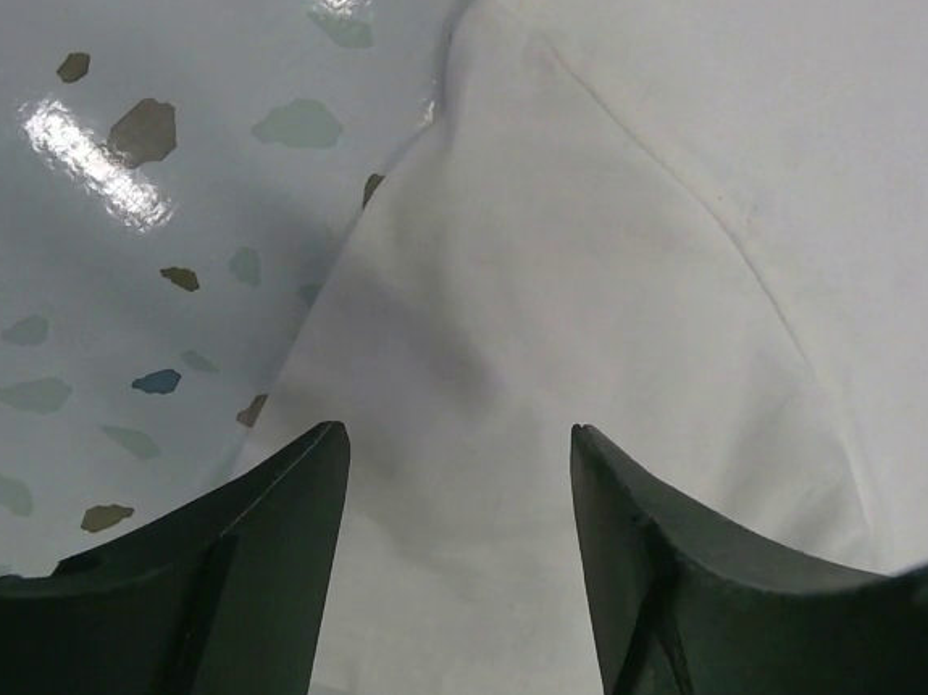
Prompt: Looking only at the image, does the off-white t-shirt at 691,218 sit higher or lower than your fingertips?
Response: Higher

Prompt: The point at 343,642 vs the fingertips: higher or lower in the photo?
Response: Lower

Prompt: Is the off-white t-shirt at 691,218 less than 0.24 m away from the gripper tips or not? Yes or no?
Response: Yes

